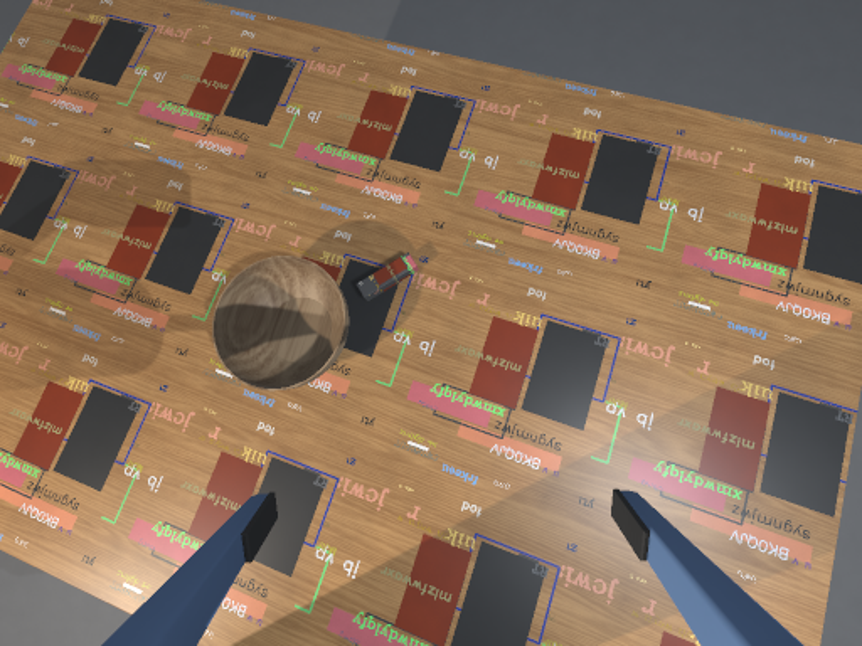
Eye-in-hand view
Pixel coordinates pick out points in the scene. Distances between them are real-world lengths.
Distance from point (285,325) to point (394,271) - 12 centimetres
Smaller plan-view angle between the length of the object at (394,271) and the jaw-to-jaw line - 31 deg
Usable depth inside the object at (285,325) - 4 centimetres
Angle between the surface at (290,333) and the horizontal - 0 deg
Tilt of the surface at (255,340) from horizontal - 40 deg
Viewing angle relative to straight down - 11 deg
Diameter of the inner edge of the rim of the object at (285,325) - 11 centimetres
